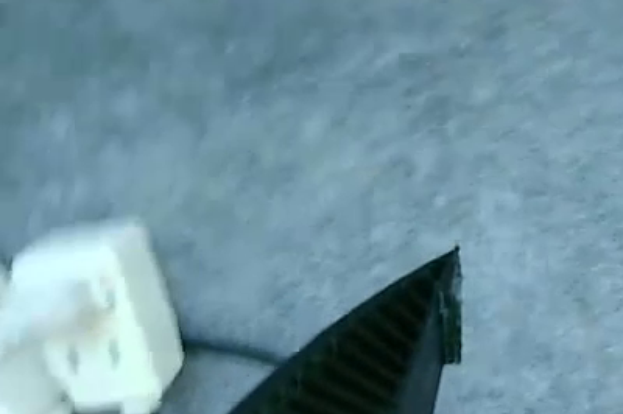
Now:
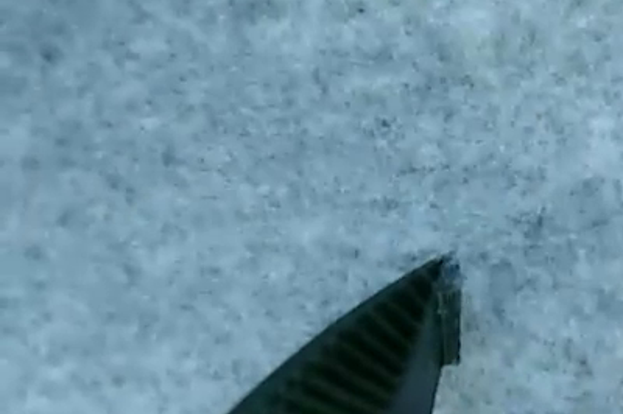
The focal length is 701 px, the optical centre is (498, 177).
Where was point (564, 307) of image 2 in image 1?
out of view
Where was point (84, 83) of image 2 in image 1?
[514, 47]
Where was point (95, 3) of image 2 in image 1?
out of view
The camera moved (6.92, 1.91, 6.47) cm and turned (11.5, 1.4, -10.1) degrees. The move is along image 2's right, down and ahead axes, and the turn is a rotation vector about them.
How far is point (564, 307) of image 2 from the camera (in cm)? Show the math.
Match in image 1: out of view, so can't triangulate
Estimated depth ~ 12.1 cm
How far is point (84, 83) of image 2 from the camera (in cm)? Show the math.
Match in image 1: (514, 47)
Lens distortion: small
Without the rotation = (514, 47) rotated by (-11.5, -1.4, 10.1) degrees = (507, 192)
Parallax in x = 507 - 84 = 423 px
Pixels from centre = 507 - 498 = 9 px
Depth = (focal length * move right - pixels from centre * move ahead) / parallax = (701 * 6.92 - 9 * 6.47) / 423 = (4850.92 - 58.23) / 423 = 4792.69 / 423 = 11.3 cm
